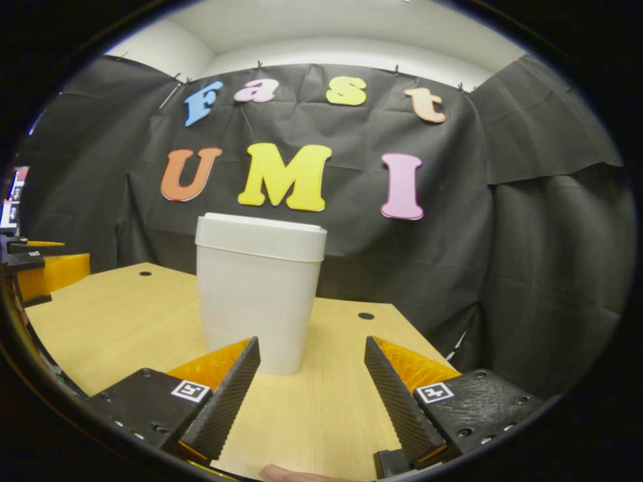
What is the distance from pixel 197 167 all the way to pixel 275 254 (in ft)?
2.751

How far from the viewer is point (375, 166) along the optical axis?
777mm

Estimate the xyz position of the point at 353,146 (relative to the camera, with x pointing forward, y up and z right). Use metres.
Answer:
(0.789, 0.439, 0.134)

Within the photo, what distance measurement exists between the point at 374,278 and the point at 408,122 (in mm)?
784

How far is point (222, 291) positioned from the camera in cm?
28.4

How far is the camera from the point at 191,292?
1.950ft

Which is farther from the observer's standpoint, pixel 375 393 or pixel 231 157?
pixel 231 157

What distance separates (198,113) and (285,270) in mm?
1165

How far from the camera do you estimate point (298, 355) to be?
1.013 ft

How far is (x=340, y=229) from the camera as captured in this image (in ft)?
2.575

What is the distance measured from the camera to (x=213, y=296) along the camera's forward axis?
286 millimetres

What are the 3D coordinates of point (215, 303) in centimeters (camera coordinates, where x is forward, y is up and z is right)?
(28.7, -10.8, -16.3)

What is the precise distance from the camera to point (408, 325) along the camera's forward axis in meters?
0.586

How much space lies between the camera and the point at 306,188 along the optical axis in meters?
0.793

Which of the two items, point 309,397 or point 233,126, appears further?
point 233,126

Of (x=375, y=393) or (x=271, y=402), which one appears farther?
(x=375, y=393)

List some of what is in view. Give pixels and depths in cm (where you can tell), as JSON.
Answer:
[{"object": "bin", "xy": [256, 301], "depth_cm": 28.5}, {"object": "desk", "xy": [112, 314]}]

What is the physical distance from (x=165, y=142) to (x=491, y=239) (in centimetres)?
167.3
